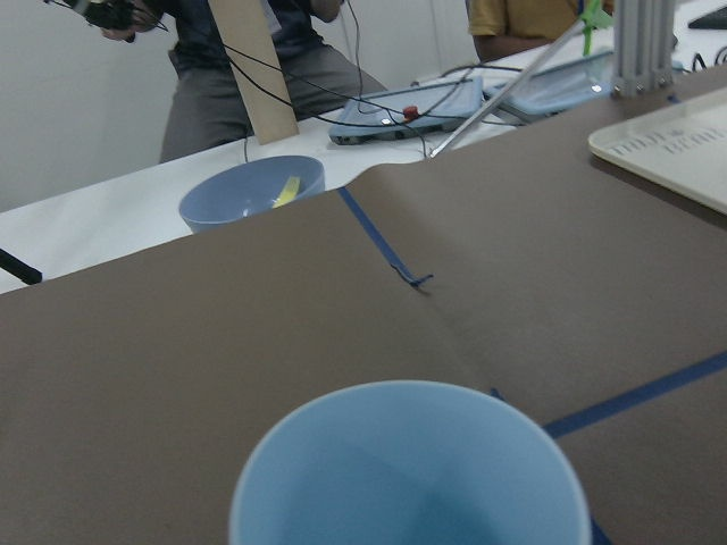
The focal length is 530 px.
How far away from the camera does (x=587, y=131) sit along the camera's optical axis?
0.594 meters

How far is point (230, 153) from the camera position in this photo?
1.145 metres

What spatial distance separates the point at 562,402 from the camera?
297mm

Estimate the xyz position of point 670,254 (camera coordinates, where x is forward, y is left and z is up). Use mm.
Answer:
(385, -224, 15)

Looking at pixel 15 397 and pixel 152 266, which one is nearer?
pixel 15 397

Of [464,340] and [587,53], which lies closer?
[464,340]

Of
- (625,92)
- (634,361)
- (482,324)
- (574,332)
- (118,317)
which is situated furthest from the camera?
(625,92)

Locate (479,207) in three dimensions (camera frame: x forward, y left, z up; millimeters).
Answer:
(506, -111, 65)

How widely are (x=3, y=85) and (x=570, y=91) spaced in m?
2.090

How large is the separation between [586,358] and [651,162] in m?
0.275

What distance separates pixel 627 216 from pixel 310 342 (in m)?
0.281

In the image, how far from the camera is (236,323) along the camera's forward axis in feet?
1.415

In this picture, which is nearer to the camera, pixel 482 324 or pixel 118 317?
pixel 482 324

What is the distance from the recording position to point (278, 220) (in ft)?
1.879

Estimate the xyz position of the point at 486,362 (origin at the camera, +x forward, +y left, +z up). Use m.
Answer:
(0.335, -0.078, -0.055)

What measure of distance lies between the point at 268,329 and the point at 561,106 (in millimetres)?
703

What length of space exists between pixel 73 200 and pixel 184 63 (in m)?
0.536

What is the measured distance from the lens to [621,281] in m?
0.373

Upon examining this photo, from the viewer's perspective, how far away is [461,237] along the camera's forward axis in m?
0.466

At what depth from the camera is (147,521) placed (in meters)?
0.290

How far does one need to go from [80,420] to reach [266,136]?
0.871 m

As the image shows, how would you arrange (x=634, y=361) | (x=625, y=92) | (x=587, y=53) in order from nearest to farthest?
(x=634, y=361)
(x=625, y=92)
(x=587, y=53)

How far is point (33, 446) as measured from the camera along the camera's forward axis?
0.359 meters
